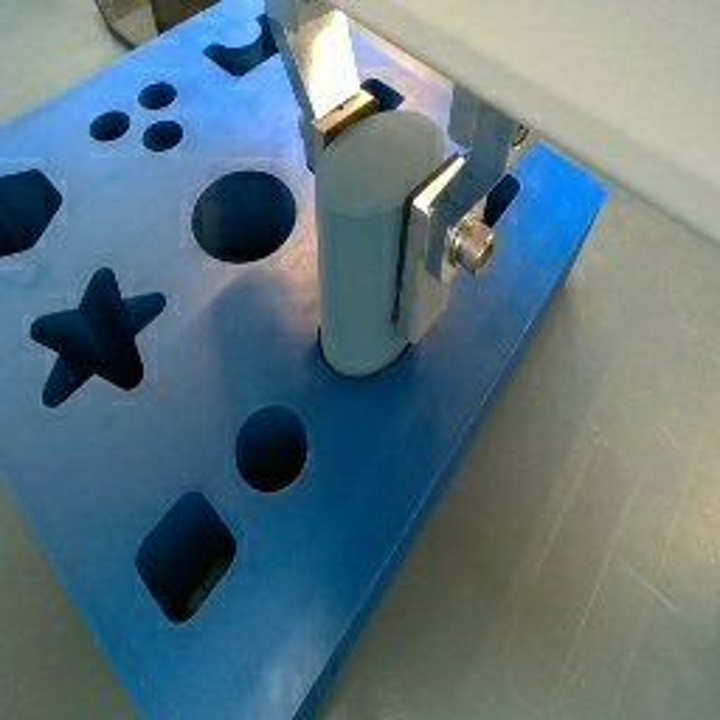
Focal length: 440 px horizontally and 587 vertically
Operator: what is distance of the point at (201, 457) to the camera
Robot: 135 mm
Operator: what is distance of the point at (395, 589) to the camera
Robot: 166 mm
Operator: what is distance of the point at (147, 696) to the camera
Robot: 107 mm
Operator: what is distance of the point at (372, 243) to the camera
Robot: 116 mm
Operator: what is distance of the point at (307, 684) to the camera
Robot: 109 mm
